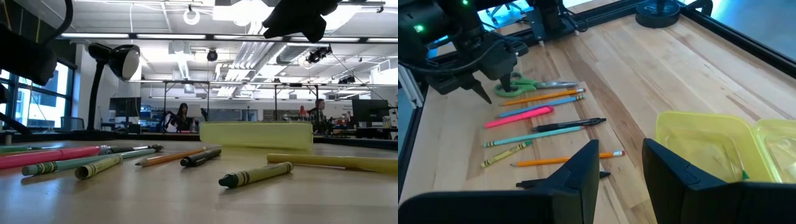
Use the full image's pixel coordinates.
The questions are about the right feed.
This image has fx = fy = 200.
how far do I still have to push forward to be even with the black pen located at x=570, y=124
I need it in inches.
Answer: 9.5 inches
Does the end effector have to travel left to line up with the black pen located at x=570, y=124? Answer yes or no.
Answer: yes
